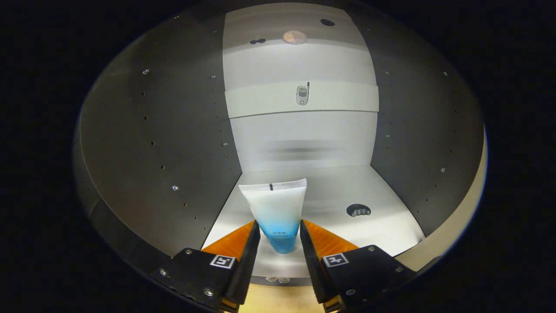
> Quick one: depth of the pale bottom shelf at <382, 226> (cm)? Digits only.
15.9
> depth from camera for the cabinet at <164, 130>
I need it in cm. Digits only.
11.7
> How far into the scene is pixel <365, 147>, counting from the camera (cm)? Digits only.
29.8
> When you look at this photo, can you tell me which of the two, pixel <183, 172> or the small phone sticker at <302, 94>, is positioned farther away from the camera that took it?
small phone sticker at <302, 94>
> If I'm looking through this camera, how far away is pixel <293, 65> (cm)? Digits only.
22.5
> Based on this photo, what's the distance between pixel <365, 147> and the cabinet at <164, 130> (cm)? Digits only.
38.1
> Is pixel <166, 207> further back in the scene than pixel <368, 173>?
no
